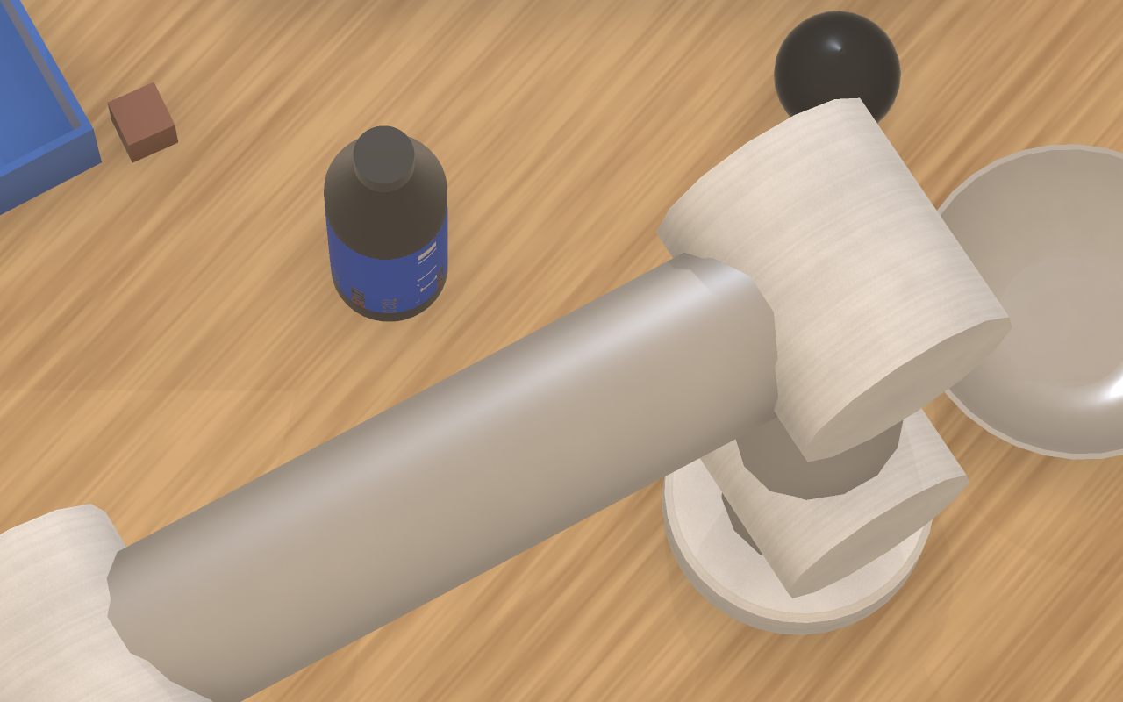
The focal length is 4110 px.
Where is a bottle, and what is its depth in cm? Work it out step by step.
Location: (387, 225)
Opposite edges: (326, 224), (447, 222)
Span in pixels = √((447 − 326)² + (224 − 222)²) = 121 px
Real span ≈ 6.1 cm
Distance = focal length × real span / span in pixels = 4110 × 6.1 / 121 = 207.2 cm
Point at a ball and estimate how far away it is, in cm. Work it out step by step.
Location: (837, 64)
Opposite edges: (775, 61), (900, 69)
Span in pixels = √((900 − 775)² + (69 − 61)²) = 125 px
Real span ≈ 6.5 cm
Distance = focal length × real span / span in pixels = 4110 × 6.5 / 125 = 213.7 cm
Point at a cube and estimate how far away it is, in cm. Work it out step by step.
Location: (143, 122)
Opposite edges: (130, 93), (156, 151)
Span in pixels = √((156 − 130)² + (151 − 93)²) = 64 px
Real span ≈ 3.4 cm
Distance = focal length × real span / span in pixels = 4110 × 3.4 / 64 = 218.3 cm
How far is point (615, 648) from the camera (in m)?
2.115
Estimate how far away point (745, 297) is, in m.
1.709
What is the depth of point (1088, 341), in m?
2.166
